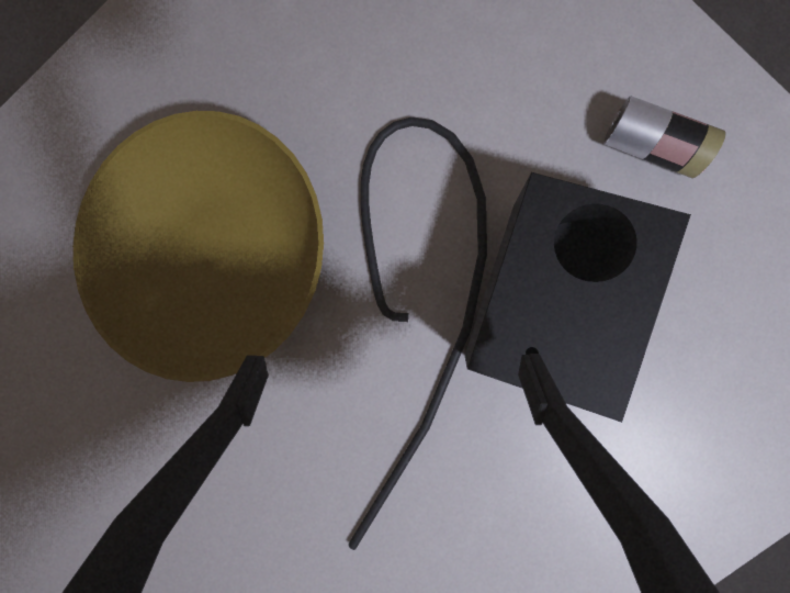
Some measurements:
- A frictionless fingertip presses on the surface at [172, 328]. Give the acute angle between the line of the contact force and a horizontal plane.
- 53°
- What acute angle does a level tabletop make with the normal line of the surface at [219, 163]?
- 54°
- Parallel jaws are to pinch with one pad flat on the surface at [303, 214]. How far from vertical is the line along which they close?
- 45°
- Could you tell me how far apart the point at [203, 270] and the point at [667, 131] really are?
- 10.9 inches
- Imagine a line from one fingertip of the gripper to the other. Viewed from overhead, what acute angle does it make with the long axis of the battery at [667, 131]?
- 26°
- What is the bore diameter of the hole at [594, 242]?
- 1.4 inches
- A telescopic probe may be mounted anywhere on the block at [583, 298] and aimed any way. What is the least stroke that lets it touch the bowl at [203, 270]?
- 3.5 inches
